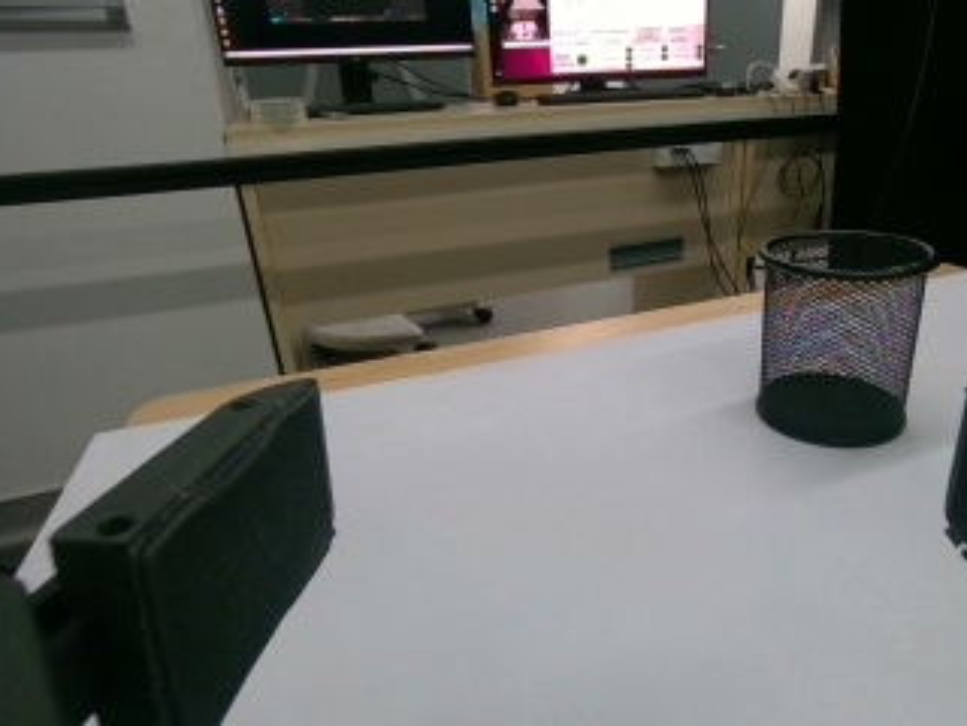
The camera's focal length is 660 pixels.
> Do you know how wide the cup at (844, 337) is?
Around 7.5cm, I'd say.
